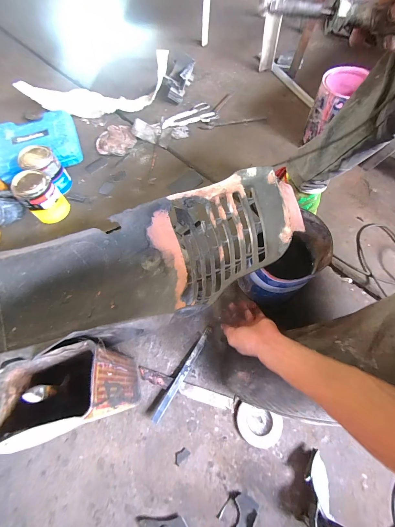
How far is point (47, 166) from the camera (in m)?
0.729
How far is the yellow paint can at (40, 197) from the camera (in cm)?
72.9
